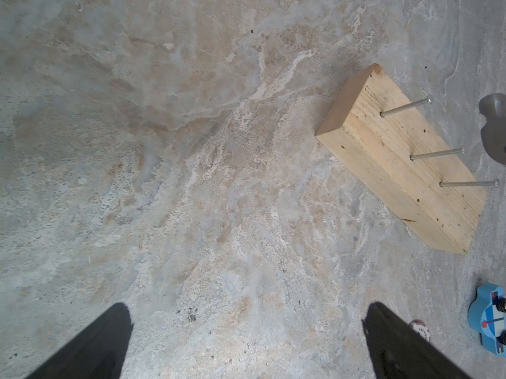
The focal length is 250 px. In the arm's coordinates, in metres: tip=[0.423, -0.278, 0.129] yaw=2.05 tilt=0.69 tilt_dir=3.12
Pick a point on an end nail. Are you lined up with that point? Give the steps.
End nail: pixel (466, 183)
Spot straight below the gripper: (198, 254)
Offset right in the picture ≈ 0.276 m
Offset up in the picture ≈ 0.056 m
Picture right, in the arm's axes = (cos(yaw), sin(yaw)) = (cos(2.05), sin(2.05)) = (-0.461, 0.887)
Picture up, in the arm's axes = (-sin(yaw), cos(yaw)) = (-0.887, -0.461)
Move = offset right × picture right + offset up × picture up = 0.276 × (-0.461, 0.887) + 0.056 × (-0.887, -0.461) = (-0.177, 0.219) m
Goal = tip + move = (0.423, -0.278) + (-0.177, 0.219) = (0.246, -0.059) m
Distance to move = √((-0.177)² + 0.219²) = 0.282 m
Lined up (within 0.02 m)? 0.282 ≥ 0.02, so no
